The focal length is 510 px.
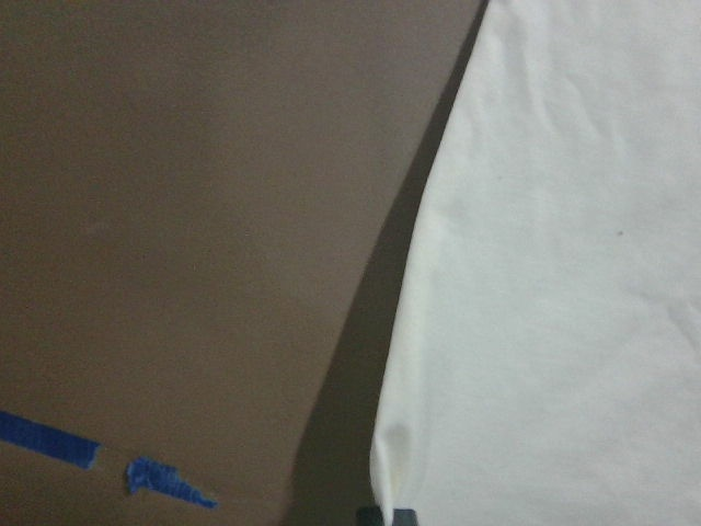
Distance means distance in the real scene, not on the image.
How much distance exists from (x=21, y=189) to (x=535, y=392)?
20.1 centimetres

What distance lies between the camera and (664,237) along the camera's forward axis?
18.9 centimetres

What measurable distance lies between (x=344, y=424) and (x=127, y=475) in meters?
0.079

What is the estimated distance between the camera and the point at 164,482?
0.598 feet

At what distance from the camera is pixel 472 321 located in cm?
18.7

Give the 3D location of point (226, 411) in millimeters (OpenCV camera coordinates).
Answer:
(-45, 52, 184)

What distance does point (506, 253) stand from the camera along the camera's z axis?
0.616 feet

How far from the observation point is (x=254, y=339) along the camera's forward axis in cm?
18.5

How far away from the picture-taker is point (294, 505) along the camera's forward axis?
0.184m

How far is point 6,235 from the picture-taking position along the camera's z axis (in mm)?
182

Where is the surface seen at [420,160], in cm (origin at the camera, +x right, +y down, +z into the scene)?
(2.5, -3.9, 18.8)

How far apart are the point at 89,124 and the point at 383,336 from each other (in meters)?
0.132

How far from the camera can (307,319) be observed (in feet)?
0.608

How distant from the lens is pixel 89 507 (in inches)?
7.12

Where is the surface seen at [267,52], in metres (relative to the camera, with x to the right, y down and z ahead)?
(-0.030, -0.078, 0.186)

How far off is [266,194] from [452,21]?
94 millimetres

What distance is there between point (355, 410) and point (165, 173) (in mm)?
110

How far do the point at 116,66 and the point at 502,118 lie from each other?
142mm
